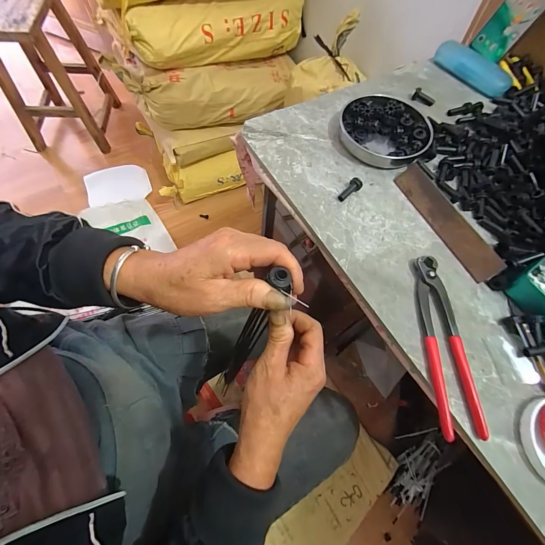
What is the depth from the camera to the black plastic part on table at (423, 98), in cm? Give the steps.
Edges: (412, 93), (435, 101)
Actual span parallel to the image plane ≈ 4.1 cm
Apparent span = sqrt((435 - 412)^2 + (101 - 93)^2) = 24 px
Focal length ≈ 290 px
Depth = focal length * actual span / apparent span = 290 * 4.1 / 24 = 49.5 cm
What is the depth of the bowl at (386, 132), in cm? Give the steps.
Edges: (339, 132), (433, 132)
Actual span parallel to the image plane ≈ 14.8 cm
Apparent span = 433 - 339 = 94 px
Depth = focal length * actual span / apparent span = 290 * 14.8 / 94 = 45.7 cm
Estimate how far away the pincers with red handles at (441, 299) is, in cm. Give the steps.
Edges: (426, 256), (479, 439)
Actual span parallel to the image plane ≈ 21.7 cm
Apparent span = sqrt((479 - 426)^2 + (439 - 256)^2) = 191 px
Depth = focal length * actual span / apparent span = 290 * 21.7 / 191 = 32.9 cm
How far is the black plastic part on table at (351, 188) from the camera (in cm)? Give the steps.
Edges: (360, 179), (339, 201)
Actual span parallel to the image plane ≈ 4.2 cm
Apparent span = sqrt((360 - 339)^2 + (201 - 179)^2) = 30 px
Depth = focal length * actual span / apparent span = 290 * 4.2 / 30 = 40.6 cm
